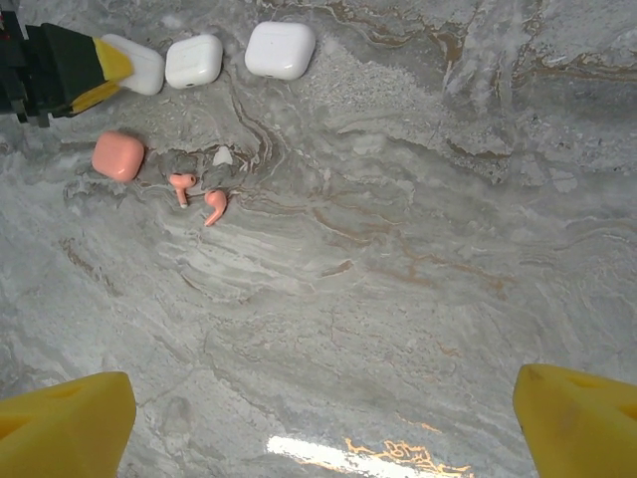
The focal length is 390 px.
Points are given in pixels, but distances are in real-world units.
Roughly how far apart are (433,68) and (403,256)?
13.2 centimetres

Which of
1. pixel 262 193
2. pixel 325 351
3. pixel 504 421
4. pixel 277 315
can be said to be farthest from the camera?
pixel 262 193

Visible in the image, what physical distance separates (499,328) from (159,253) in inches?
11.16

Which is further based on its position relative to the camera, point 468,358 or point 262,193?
point 262,193

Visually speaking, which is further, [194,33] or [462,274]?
[194,33]

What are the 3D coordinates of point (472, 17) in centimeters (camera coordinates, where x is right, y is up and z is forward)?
(10.3, 15.1, 26.1)

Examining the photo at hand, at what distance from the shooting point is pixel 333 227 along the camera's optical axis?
0.281m

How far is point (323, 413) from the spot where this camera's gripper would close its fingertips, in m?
0.187

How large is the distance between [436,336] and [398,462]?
0.081 metres

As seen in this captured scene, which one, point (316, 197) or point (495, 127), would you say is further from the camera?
point (316, 197)

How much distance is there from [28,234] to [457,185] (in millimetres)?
477

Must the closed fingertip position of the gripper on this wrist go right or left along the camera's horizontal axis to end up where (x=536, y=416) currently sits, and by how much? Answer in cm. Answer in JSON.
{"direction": "right", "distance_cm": 4.7}

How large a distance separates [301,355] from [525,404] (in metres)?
0.200

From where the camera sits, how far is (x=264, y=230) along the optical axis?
307 mm

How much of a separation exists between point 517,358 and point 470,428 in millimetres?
49

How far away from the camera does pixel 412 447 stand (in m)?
0.234

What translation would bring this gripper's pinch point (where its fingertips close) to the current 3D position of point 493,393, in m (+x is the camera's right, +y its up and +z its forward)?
(0.098, -0.053, 0.127)

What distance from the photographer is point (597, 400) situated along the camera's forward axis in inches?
2.78

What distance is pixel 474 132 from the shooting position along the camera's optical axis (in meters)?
0.248

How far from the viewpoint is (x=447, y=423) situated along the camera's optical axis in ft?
0.747

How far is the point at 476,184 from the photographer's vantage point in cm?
24.3

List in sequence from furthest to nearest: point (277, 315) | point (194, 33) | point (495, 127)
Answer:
1. point (194, 33)
2. point (277, 315)
3. point (495, 127)

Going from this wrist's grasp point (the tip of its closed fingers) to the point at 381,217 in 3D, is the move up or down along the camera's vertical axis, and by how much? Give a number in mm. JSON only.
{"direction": "up", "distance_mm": 50}

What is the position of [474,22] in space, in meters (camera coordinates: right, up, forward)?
(0.104, 0.147, 0.260)

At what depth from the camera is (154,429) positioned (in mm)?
322

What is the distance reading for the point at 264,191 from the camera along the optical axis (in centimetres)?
31.3

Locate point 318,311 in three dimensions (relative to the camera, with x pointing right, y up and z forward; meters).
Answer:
(-0.001, -0.051, 0.276)
